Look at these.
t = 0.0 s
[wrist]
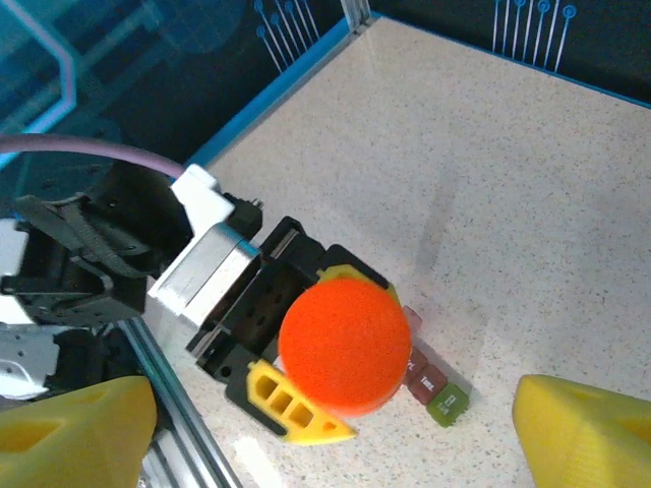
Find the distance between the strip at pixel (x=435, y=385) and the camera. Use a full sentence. Seen from the camera, the strip at pixel (x=435, y=385) lies at a depth of 0.426 meters.
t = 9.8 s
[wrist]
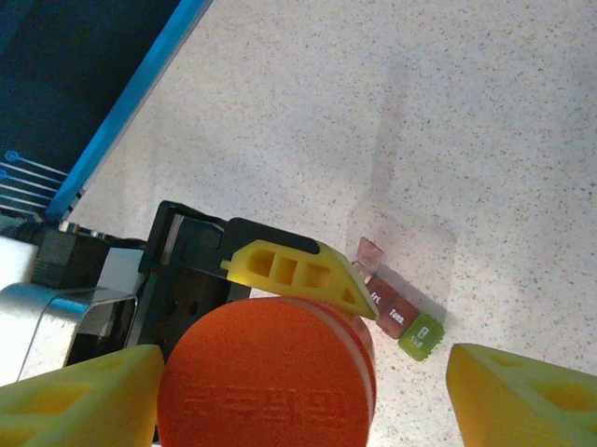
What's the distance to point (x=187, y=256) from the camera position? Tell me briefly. Point (x=187, y=256) is at a depth of 0.152 meters.
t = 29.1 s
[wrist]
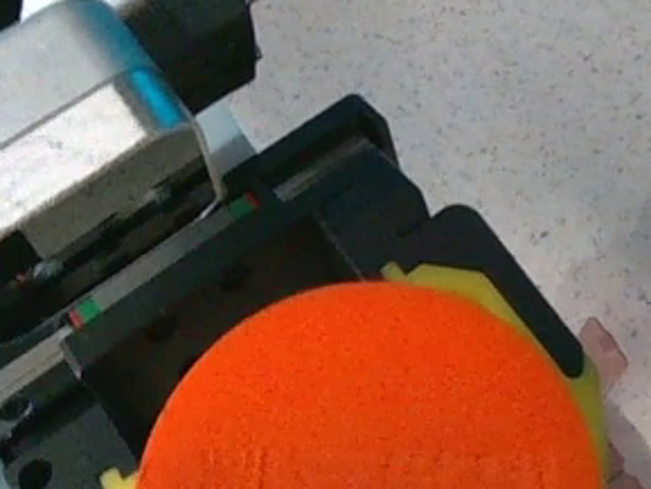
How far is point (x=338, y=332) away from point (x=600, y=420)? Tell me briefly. The distance from point (x=338, y=332) to point (x=600, y=420) is 0.074 meters.
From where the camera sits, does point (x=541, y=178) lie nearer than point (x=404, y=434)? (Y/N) N
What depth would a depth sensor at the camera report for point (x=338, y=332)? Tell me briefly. The photo places point (x=338, y=332) at a depth of 0.098 meters.
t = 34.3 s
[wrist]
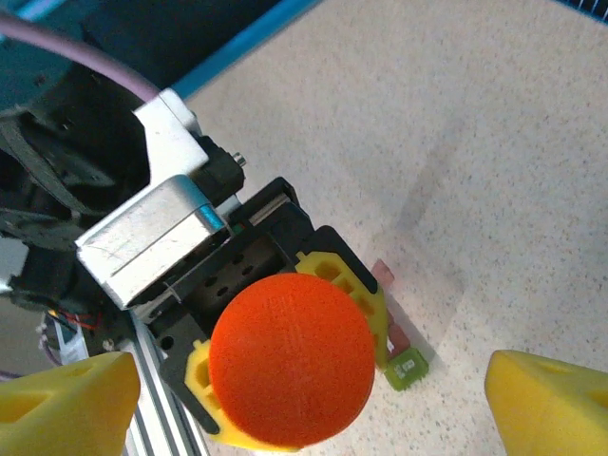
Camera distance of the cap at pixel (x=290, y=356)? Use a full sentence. The distance from the camera to the cap at pixel (x=290, y=356) is 0.105 meters.
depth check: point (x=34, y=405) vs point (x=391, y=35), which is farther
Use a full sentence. Out of point (x=34, y=405) and point (x=391, y=35), the one further from the camera is point (x=391, y=35).
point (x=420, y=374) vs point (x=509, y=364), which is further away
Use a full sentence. Checking point (x=420, y=374) against point (x=509, y=364), the farther from the camera turns out to be point (x=420, y=374).
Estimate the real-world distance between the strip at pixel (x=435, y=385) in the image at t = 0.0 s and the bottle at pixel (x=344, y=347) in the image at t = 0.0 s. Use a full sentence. The estimated distance from the bottle at pixel (x=344, y=347) in the image at t = 0.0 s to the strip at pixel (x=435, y=385) in the image at t = 0.0 s is 0.320 meters.
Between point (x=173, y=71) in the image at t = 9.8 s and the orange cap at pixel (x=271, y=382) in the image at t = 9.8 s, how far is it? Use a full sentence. Taking depth into account, the orange cap at pixel (x=271, y=382) in the image at t = 9.8 s and point (x=173, y=71) in the image at t = 9.8 s are 0.638 meters apart.
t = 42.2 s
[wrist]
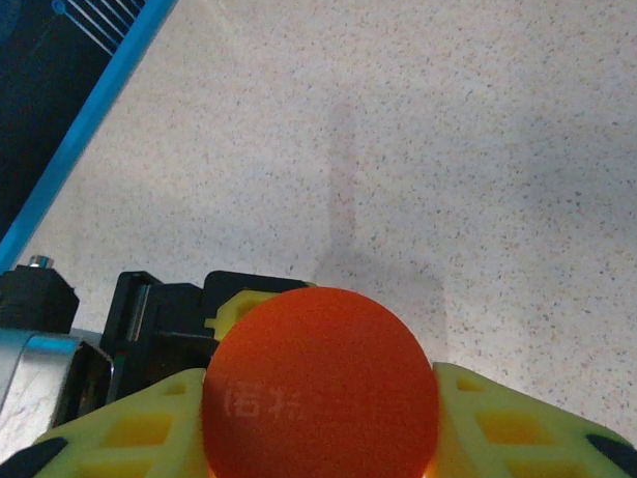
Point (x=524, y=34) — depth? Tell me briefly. The distance between the lens and point (x=524, y=34) is 0.394 meters.
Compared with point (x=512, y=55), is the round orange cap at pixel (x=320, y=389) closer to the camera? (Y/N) Y
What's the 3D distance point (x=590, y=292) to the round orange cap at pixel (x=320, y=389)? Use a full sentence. The distance of point (x=590, y=292) from the round orange cap at pixel (x=320, y=389) is about 0.310 meters.
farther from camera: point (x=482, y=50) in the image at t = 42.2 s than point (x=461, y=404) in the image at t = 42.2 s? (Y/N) Y
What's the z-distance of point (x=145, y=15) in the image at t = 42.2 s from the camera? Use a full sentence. From where the picture was taken, point (x=145, y=15) in the image at t = 42.2 s is about 0.665 meters away.
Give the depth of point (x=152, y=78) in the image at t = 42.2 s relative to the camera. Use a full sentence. Seen from the camera, point (x=152, y=78) in the image at t = 42.2 s lies at a depth of 0.585 meters.
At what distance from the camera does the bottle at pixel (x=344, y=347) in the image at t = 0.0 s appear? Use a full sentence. The estimated depth of the bottle at pixel (x=344, y=347) in the image at t = 0.0 s from the camera is 0.146 meters.
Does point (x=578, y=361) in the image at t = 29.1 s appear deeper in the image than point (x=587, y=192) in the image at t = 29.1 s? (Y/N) N
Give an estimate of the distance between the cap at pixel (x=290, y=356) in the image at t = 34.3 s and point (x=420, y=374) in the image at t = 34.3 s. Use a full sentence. Between the cap at pixel (x=290, y=356) in the image at t = 34.3 s and point (x=420, y=374) in the image at t = 34.3 s, the distance is 0.300 meters.
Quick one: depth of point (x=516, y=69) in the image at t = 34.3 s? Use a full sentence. The depth of point (x=516, y=69) in the image at t = 34.3 s is 0.487 meters.
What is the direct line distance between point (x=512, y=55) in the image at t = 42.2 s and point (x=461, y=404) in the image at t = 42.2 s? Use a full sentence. From point (x=512, y=55) in the image at t = 42.2 s to point (x=461, y=404) in the image at t = 42.2 s it is 0.414 meters.
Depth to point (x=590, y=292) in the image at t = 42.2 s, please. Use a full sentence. The range from the camera to point (x=590, y=292) in the image at t = 42.2 s is 0.303 meters.
